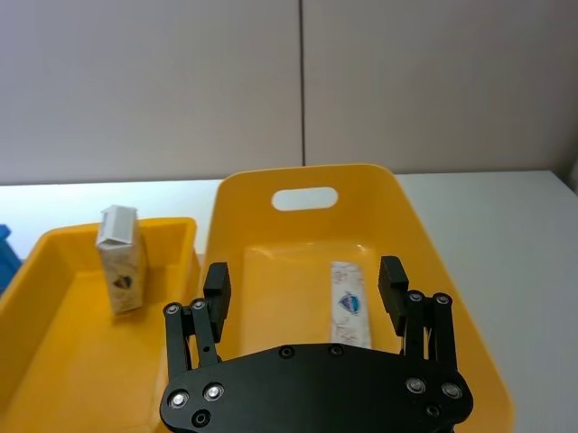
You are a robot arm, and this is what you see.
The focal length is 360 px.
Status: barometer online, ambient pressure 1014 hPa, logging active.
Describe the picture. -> A two-fingered gripper is held over an open container with a pale printed package in it, next to another container holding a carton-like item, on a light surface.
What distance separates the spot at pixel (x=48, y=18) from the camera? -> 45.7 cm
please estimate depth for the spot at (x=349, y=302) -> 32.2 cm
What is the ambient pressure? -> 1014 hPa
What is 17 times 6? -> 102
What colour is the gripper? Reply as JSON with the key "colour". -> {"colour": "black"}
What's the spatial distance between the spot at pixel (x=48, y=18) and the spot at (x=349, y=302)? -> 51.6 cm
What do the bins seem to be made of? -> Plastic
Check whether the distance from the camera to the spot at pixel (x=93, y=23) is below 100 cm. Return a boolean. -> True
